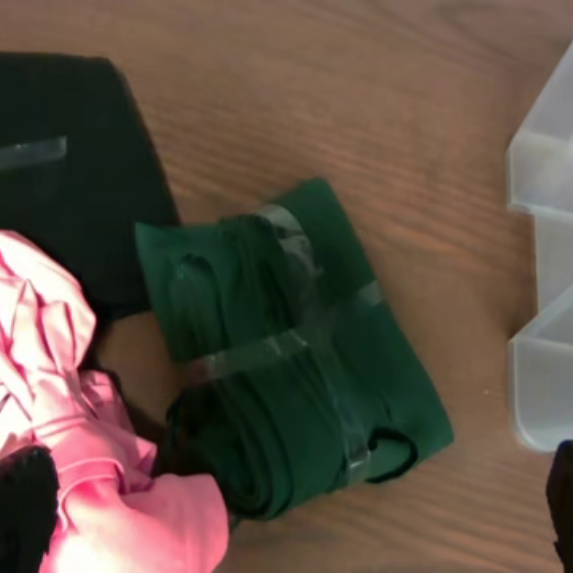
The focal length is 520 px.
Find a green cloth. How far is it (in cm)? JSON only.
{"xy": [258, 432], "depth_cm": 24.1}
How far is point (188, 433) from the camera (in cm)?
25.4
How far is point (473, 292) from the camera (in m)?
0.35
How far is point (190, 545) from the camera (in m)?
0.21
